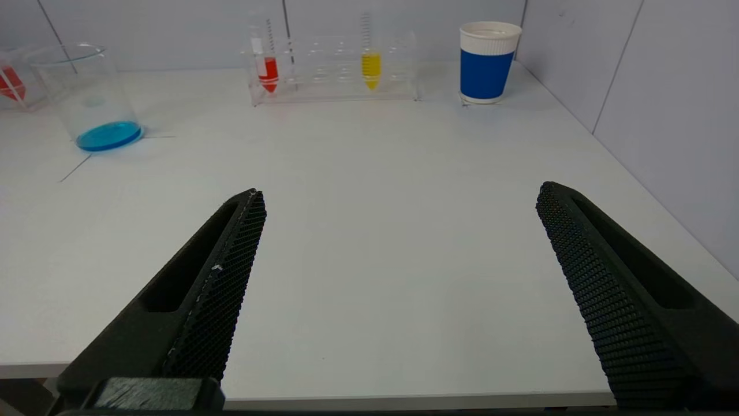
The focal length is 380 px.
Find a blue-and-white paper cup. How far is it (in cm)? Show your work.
Location: (486, 61)
Opposite edges: (461, 62), (511, 62)
Span in the image = 511 - 461 = 50 px
Real span: about 6.3 cm
Distance from the camera = focal length * real span / span in the image = 380 * 6.3 / 50 = 47.9 cm
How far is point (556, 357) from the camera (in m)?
0.229
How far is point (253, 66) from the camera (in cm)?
53.0
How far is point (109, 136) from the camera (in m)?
0.442
